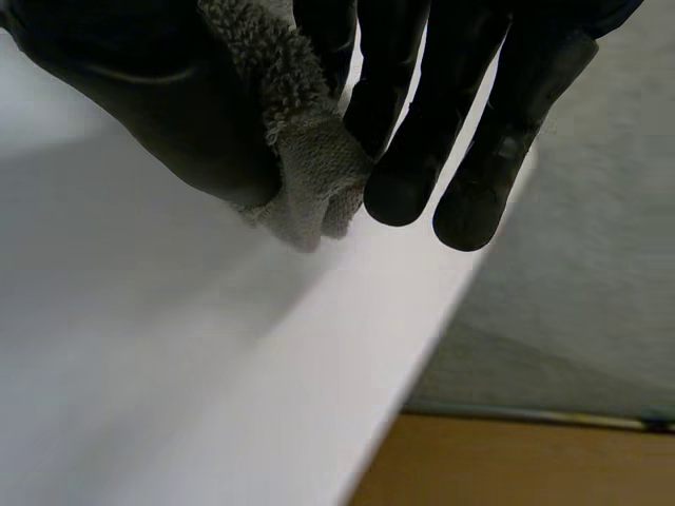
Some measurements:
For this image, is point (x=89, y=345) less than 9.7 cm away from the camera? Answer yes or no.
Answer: No
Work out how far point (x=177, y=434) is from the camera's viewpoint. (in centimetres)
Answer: It's about 17.6 cm away.
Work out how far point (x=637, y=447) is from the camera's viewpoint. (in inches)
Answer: Roughly 27.3 in from the viewpoint.
